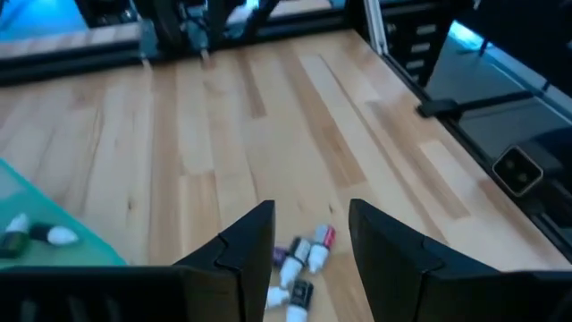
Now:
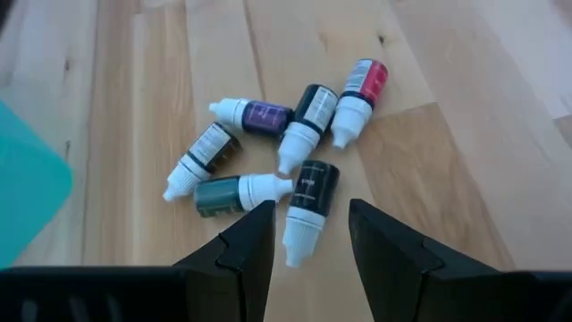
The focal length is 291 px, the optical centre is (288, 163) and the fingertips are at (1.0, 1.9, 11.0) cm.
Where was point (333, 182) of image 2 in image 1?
[311, 292]
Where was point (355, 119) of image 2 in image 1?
[320, 257]
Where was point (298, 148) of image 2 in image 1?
[291, 272]
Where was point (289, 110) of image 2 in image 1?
[286, 251]
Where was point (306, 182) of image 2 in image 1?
[297, 292]
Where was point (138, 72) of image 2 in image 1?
[184, 215]
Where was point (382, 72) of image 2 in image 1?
[332, 231]
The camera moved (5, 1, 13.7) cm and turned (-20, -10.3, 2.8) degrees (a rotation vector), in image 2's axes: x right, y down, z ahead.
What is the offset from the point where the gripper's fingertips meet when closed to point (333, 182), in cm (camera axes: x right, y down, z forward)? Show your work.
Match in image 1: (311, 292)
Lens distortion: small
Without the rotation = (311, 292) rotated by (20, 10.3, -2.8) degrees = (365, 182)
Parallax in x = 365 - 333 = 32 px
Pixels from centre = 365 - 288 = 77 px
Depth = (focal length * move right - pixels from centre * move ahead) / parallax = (291 * 5 - 77 * 13.7) / 32 = (1455 - 1054.9) / 32 = 400.1 / 32 = 12.5 cm
Right of the camera = (x - centre x) * depth / focal length = (333 - 288) * 12.5 / 291 = 1.9 cm
Down from the camera = (y - centre y) * depth / focal length = (182 - 163) * 12.5 / 291 = 0.8 cm
From the fingertips = (right, down, depth) - fingertips = (1.9, 0.8, 12.5) - (1.0, 1.9, 11.0) = (0.9, -1.1, 1.5) cm
Between the fingers? no
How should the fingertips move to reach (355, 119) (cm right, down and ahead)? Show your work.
Match in image 1: (320, 257)
Lens distortion: small
Without the rotation = (320, 257) rotated by (20, 10.3, -2.8) degrees = (374, 151)
Parallax in y = 151 - 119 = 32 px
Pixels from centre = 151 - 163 = -12 px
Depth = (focal length * move down - pixels from centre * move ahead) / parallax = (291 * 1 - (-12) * 13.7) / 32 = (291 - (-164.4)) / 32 = 455.4 / 32 = 14.2 cm
Right of the camera = (x - centre x) * depth / focal length = (355 - 288) * 14.2 / 291 = 3.3 cm
Down from the camera = (y - centre y) * depth / focal length = (119 - 163) * 14.2 / 291 = -2.1 cm
From the fingertips = (right, down, depth) - fingertips = (3.3, -2.1, 14.2) - (1.0, 1.9, 11.0) = (2.3, -4.0, 3.2) cm
Between the fingers? no
